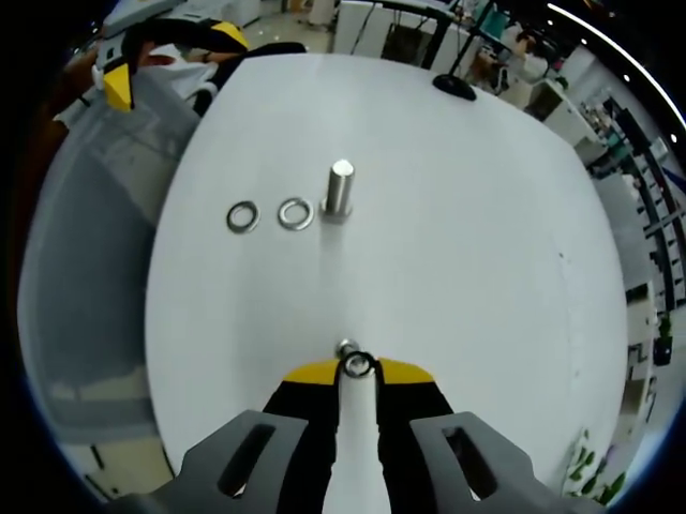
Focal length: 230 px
point (508, 381) distance from viewpoint:
192 mm
depth of point (190, 337):
162 mm
the large bolt located at (340, 187) camera distance:
171 mm
estimated 3D distance, point (190, 337) to the large bolt located at (340, 187):
190 mm
point (361, 170) depth (from camera):
244 mm
